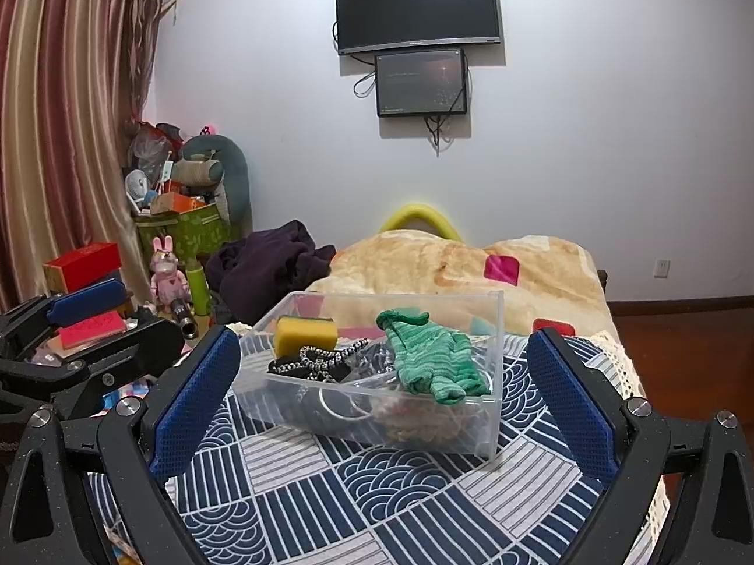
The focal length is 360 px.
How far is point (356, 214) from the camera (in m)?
1.776
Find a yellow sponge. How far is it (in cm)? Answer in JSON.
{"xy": [292, 332], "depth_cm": 34.9}
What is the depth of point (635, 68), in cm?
121.4
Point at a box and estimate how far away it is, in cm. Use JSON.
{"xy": [370, 411], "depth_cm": 25.8}
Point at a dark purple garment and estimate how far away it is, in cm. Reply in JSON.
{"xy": [253, 271], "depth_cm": 84.2}
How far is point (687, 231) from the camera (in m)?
1.336
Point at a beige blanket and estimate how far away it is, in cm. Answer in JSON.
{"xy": [558, 279], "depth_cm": 76.6}
